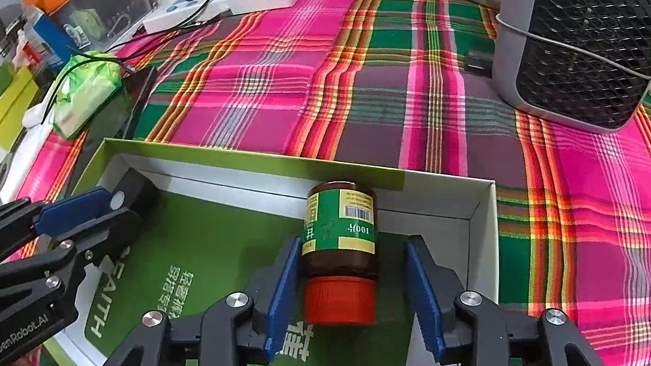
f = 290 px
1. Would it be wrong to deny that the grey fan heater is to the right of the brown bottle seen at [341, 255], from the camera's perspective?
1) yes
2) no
1
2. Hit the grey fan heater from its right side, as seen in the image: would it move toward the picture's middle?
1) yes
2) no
1
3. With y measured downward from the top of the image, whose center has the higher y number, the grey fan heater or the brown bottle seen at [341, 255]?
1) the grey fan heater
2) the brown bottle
2
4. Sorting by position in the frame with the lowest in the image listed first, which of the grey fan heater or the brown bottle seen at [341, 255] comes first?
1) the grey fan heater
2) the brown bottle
2
